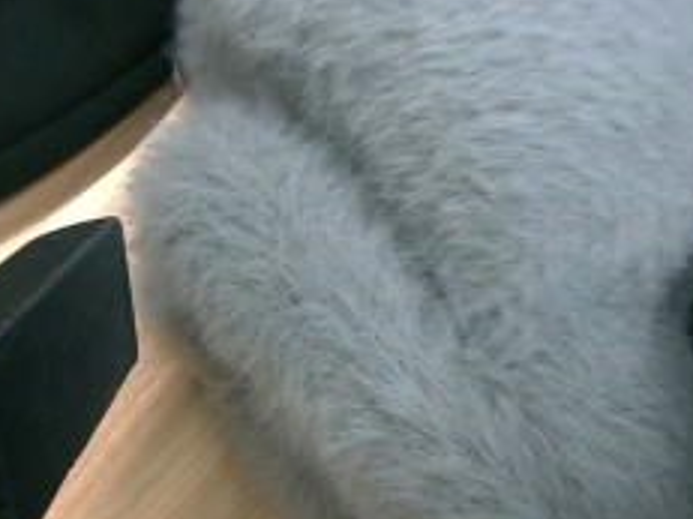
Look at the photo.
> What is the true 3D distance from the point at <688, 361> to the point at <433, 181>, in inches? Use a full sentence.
Measured point to point, the point at <688, 361> and the point at <433, 181> are 1.8 inches apart.
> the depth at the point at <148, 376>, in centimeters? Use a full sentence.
In camera coordinates, the point at <148, 376> has a depth of 11.9 centimeters.
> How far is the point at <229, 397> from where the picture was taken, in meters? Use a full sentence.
The point at <229, 397> lies at roughly 0.117 meters from the camera.
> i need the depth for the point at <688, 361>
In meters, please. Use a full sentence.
In this image, the depth of the point at <688, 361> is roughly 0.092 meters.
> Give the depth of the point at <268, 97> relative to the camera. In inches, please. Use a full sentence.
The point at <268, 97> has a depth from the camera of 3.8 inches.
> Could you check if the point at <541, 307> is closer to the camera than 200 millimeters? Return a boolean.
true
